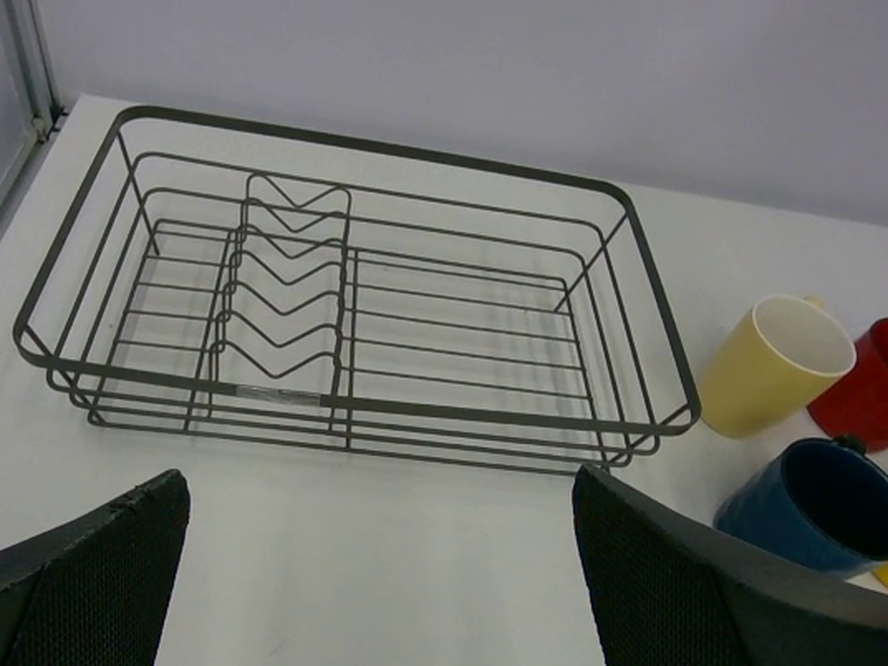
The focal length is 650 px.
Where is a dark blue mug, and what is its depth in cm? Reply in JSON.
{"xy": [824, 509], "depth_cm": 46.7}
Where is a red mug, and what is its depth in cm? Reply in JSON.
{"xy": [860, 405], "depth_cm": 53.2}
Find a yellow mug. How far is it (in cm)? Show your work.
Position in the image: (779, 365)
Edge pixels: (734, 328), (801, 408)
Span in pixels = sqrt((801 - 734)**2 + (408 - 328)**2) = 104 px
Physical span ~ 7.8 cm
Distance = focal length * physical span / span in pixels = 650 * 7.8 / 104 = 48.8 cm
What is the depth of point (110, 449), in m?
0.43
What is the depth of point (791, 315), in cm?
50.5
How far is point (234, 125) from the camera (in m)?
0.50
